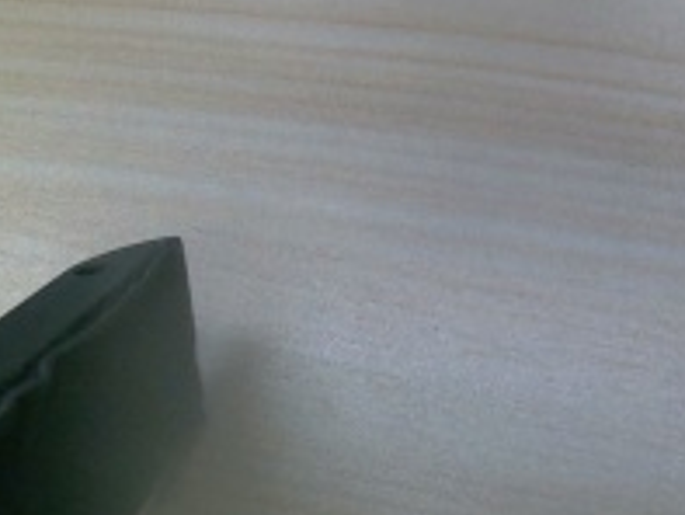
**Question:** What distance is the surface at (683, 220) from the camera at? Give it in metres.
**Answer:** 0.103m

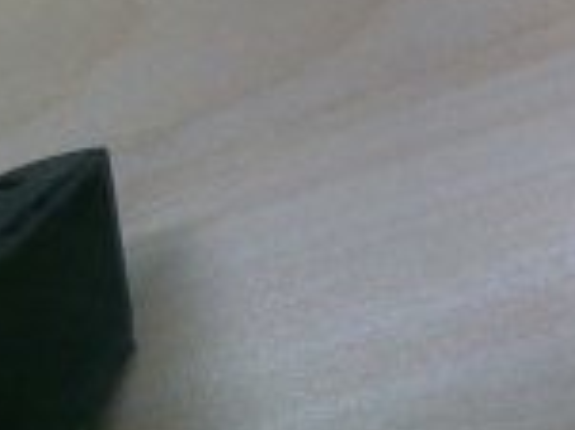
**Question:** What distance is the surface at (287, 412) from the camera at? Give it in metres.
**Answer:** 0.096m

